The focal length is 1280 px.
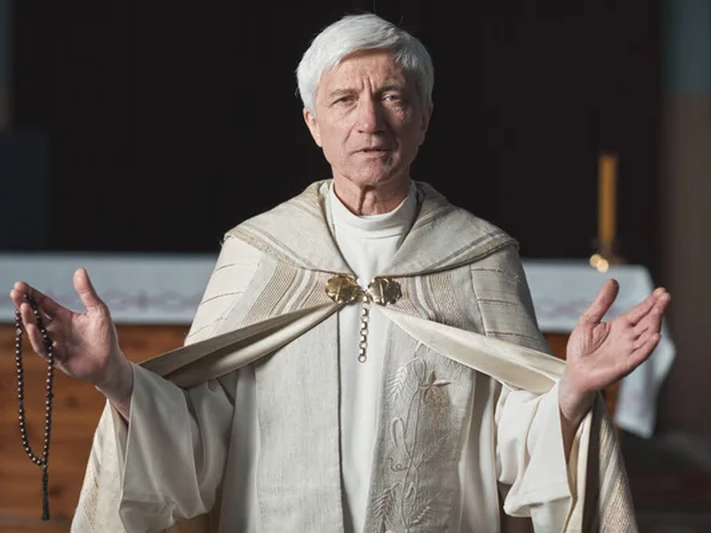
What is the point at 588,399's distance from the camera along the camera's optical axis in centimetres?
254

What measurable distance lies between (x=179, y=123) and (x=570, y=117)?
3.08 m

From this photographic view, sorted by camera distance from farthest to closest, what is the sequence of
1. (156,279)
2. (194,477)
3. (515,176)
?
(515,176) > (156,279) > (194,477)

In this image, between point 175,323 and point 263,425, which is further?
point 175,323

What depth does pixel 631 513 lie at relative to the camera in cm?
259

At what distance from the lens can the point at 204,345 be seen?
2724mm

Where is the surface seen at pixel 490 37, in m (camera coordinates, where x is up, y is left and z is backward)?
(1.81, -1.06, -10.14)

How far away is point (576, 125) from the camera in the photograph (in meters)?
10.2

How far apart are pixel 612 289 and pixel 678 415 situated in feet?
28.0

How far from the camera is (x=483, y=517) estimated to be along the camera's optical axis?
278 cm

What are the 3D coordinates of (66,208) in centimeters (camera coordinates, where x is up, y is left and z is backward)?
(43, 216, -958)

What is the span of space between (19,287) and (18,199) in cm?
346

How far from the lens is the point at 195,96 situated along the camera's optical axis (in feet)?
31.8

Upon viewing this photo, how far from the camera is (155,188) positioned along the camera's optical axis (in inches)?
380

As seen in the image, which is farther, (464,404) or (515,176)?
(515,176)

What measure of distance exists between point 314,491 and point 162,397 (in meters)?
0.38

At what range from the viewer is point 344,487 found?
8.96 feet

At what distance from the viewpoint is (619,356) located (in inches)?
94.5

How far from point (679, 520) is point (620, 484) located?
417cm

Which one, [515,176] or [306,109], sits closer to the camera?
[306,109]

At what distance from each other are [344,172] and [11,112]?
7423 mm

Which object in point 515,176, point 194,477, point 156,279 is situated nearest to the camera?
point 194,477

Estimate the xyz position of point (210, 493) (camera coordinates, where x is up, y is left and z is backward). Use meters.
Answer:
(-0.49, 0.31, -2.76)
